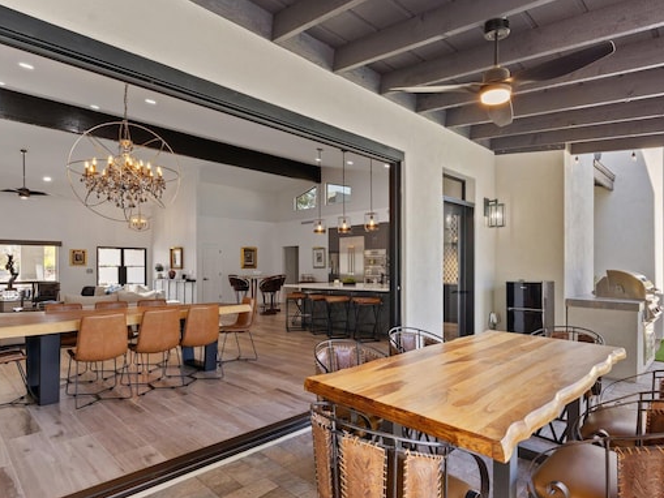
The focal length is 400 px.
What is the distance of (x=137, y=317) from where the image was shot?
413 centimetres

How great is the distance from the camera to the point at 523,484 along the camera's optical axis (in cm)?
232

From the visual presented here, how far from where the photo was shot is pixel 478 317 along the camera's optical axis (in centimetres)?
549

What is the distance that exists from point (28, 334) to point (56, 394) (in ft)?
2.53

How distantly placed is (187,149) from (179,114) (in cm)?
187

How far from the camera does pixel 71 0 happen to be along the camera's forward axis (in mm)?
2082

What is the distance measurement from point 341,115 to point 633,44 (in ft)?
7.78

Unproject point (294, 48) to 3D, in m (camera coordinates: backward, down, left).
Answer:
(-3.16, -1.54, 0.29)

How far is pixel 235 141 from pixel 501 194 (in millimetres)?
5603

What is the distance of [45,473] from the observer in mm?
2530

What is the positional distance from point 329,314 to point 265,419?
4.36 m

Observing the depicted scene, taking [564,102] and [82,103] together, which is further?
[82,103]

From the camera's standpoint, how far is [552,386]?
1709 mm

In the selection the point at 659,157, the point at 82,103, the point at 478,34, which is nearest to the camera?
the point at 478,34

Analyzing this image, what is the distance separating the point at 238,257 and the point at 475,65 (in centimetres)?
1125

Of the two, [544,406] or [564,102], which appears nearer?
[544,406]

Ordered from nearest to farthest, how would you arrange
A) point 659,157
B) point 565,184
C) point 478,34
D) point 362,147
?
point 478,34
point 362,147
point 565,184
point 659,157

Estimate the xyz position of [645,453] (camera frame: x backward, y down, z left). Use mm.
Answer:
(-1248, 649, -996)

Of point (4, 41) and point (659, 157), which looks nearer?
point (4, 41)

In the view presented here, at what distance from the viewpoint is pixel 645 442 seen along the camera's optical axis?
70.3 inches

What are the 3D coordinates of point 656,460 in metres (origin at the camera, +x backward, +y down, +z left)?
(-1.25, 0.68, -1.03)

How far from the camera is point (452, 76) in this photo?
3.47 metres

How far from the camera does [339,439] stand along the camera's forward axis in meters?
1.28
